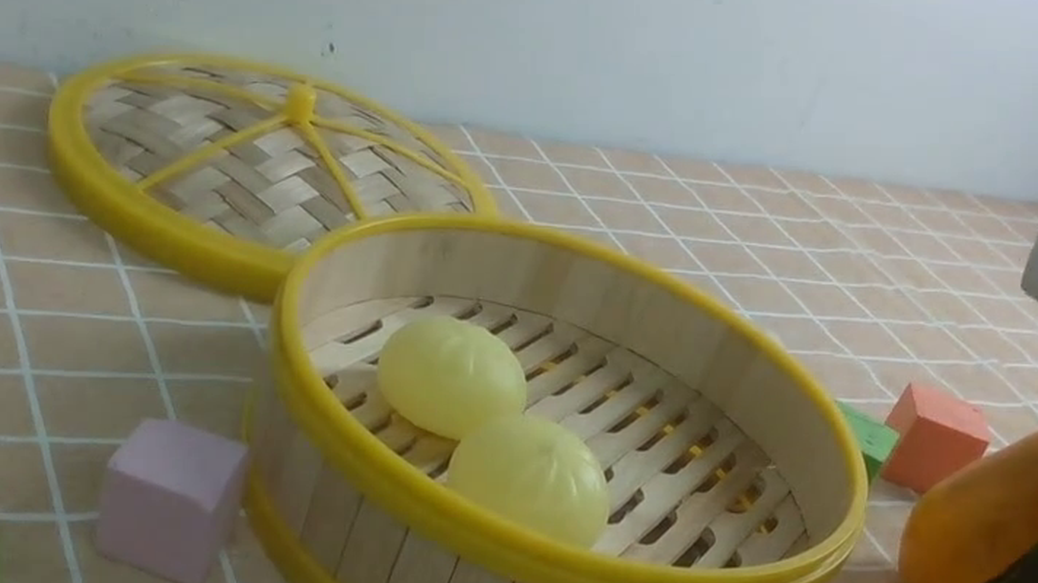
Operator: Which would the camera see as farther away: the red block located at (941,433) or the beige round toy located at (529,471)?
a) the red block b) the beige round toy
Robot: a)
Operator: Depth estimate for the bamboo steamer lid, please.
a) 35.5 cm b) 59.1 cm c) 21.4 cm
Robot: b)
